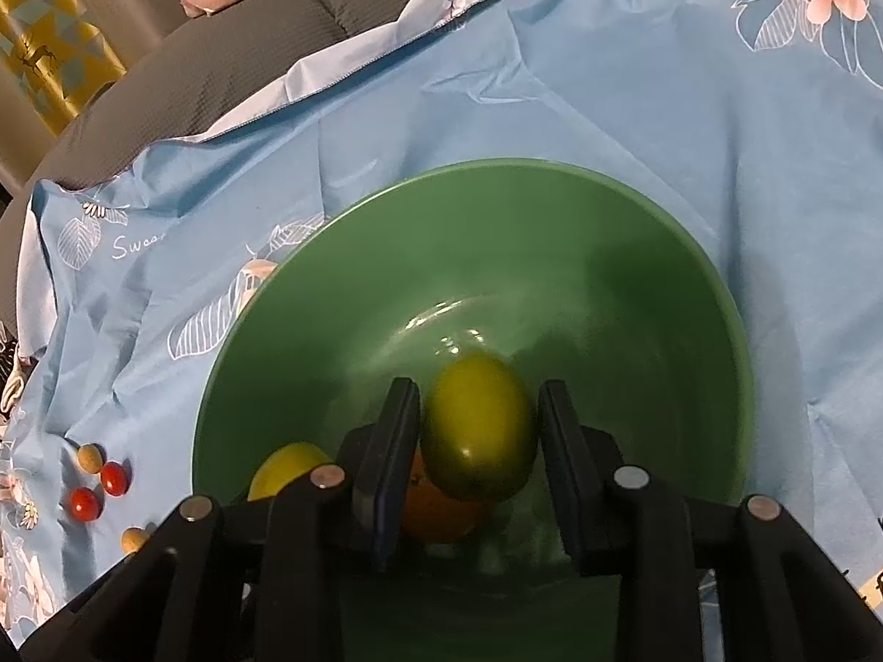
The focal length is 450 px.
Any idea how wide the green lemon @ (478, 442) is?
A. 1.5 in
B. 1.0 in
B.
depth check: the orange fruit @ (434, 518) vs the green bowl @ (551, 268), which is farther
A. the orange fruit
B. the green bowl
B.
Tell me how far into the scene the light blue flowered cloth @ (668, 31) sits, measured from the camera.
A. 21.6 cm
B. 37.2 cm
B.
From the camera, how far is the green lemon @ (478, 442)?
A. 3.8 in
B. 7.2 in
A.
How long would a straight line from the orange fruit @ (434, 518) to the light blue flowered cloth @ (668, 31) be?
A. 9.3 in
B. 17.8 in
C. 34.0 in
B.
